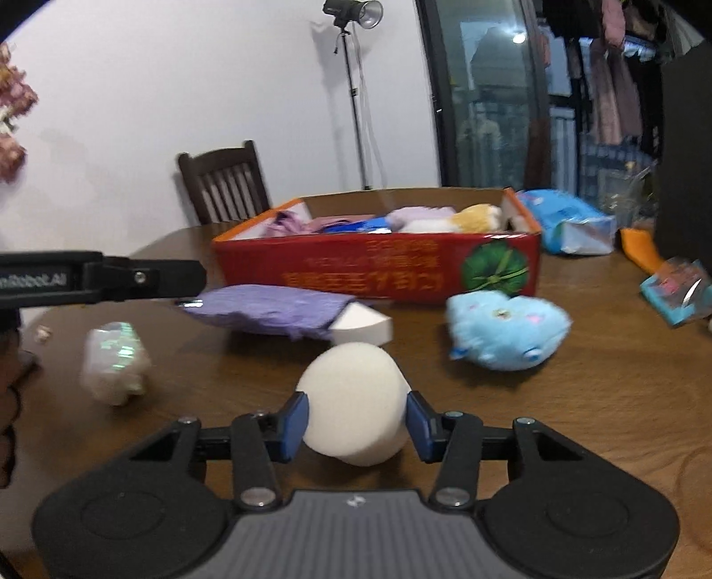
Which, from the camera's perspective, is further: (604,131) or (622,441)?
(604,131)

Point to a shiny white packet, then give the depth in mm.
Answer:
[116, 363], 206 mm

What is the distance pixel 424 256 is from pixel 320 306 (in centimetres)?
9.7

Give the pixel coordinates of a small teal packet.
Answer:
(676,290)

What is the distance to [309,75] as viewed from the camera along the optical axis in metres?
1.439

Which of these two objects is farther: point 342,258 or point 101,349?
point 342,258

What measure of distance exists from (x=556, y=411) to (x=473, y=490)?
15.1 centimetres

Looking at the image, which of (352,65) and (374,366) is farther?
(352,65)

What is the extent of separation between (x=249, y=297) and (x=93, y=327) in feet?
1.087

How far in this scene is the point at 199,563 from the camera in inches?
1.46

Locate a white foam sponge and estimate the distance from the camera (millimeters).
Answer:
[354, 401], 130 millimeters

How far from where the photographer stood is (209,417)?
20.8 cm

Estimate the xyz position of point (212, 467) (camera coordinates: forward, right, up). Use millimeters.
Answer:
(168, -85, -85)

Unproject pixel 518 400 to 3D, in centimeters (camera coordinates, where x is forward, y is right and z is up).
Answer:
(18.5, 10.0, -4.9)

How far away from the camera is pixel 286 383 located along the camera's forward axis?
0.233 m

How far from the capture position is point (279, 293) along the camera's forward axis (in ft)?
0.884

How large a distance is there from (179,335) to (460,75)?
1.992 m

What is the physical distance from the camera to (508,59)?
1.301 m

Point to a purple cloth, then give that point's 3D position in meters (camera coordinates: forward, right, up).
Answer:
(267, 307), at (0.249, -0.069, 0.011)

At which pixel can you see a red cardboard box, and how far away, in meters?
(378,267), 0.290 meters

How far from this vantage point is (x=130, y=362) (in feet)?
0.709

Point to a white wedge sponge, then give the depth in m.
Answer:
[362,325], 0.242 m

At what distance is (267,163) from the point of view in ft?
4.202
